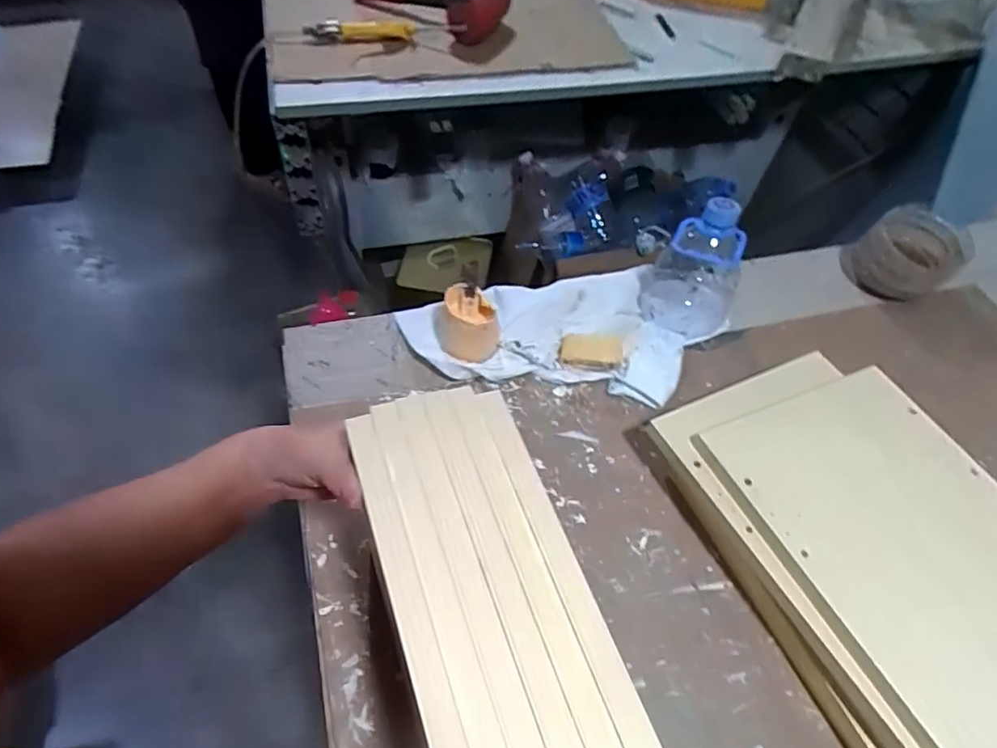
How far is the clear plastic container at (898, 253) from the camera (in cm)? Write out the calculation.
Edges: (862, 290), (948, 222)
Actual size: about 13.3 cm
Size in the image = sqrt((948 - 862)^2 + (290 - 222)^2) = 110 px
Focal length: about 560 px
Distance = focal length * actual size / size in the image = 560 * 13.3 / 110 = 67.7 cm
